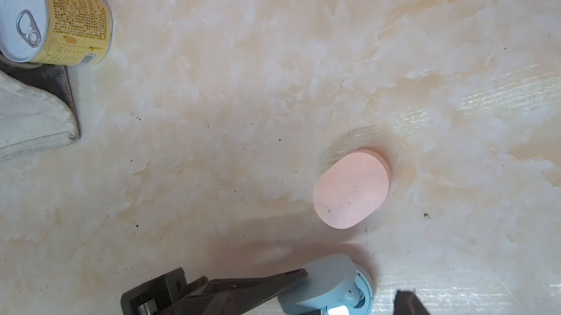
- What is the projected distance from the fingertips to the yellow can at (x=52, y=22) along the approach direction?
- About 22.9 cm.
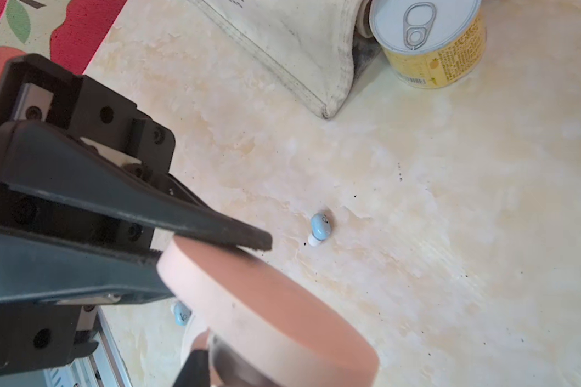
- What is the projected distance from the fingertips to the yellow can at (x=424, y=16) along the approach direction?
- About 21.6 cm.
